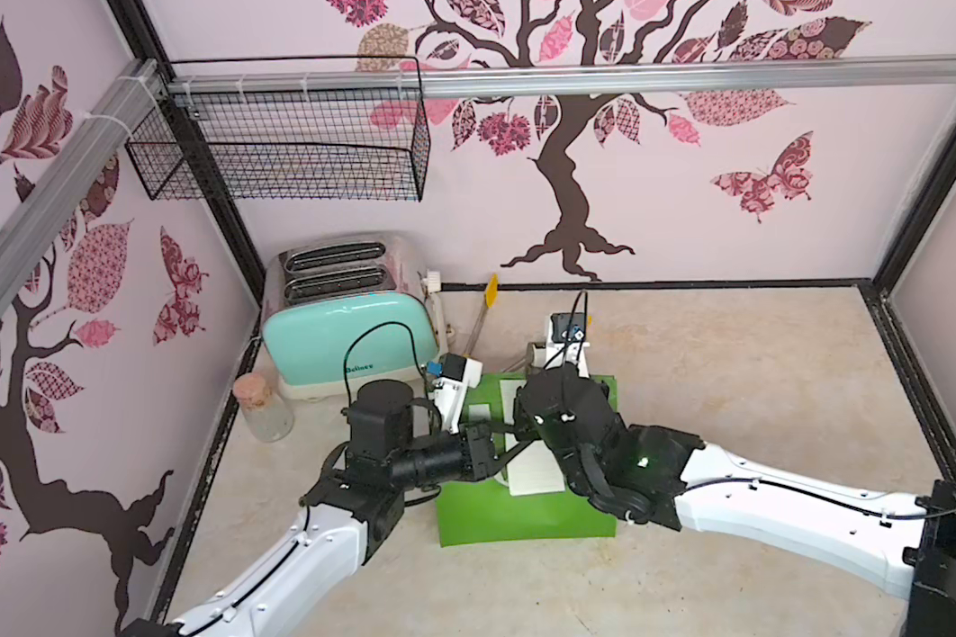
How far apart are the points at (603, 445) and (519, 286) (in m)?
0.71
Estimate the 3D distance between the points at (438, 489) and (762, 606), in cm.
46.4
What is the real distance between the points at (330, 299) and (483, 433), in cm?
37.9
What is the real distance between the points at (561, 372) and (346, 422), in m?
0.22
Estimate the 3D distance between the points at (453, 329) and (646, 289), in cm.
36.9
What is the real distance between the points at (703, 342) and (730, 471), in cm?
64.2
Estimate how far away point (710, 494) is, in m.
0.53
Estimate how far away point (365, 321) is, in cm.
66.0
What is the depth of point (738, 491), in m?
0.52
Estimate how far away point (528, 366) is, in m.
0.75
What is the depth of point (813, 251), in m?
1.25
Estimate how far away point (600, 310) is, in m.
1.22
